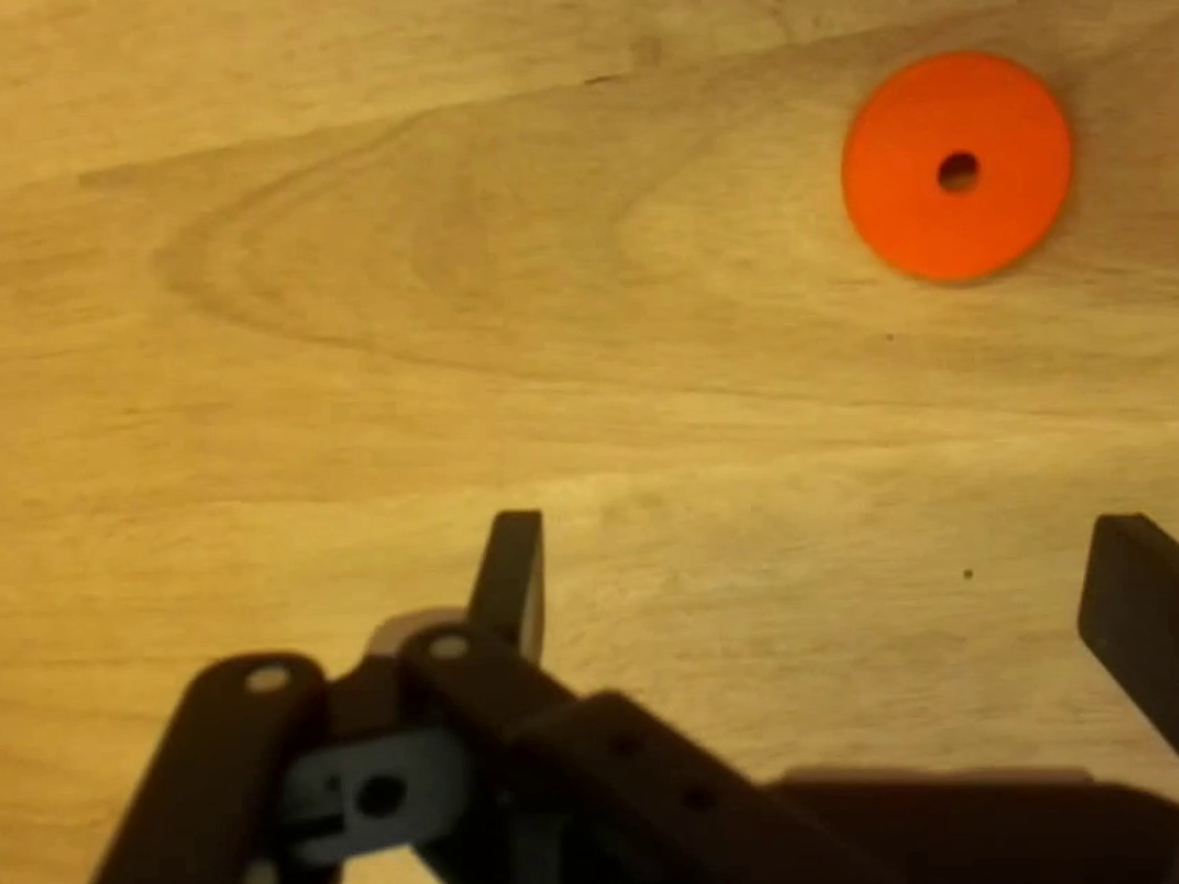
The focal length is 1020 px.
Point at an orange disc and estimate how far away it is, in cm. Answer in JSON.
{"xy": [959, 143], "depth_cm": 16.6}
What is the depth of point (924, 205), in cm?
17.1
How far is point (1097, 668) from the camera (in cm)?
20.6
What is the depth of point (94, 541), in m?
0.24
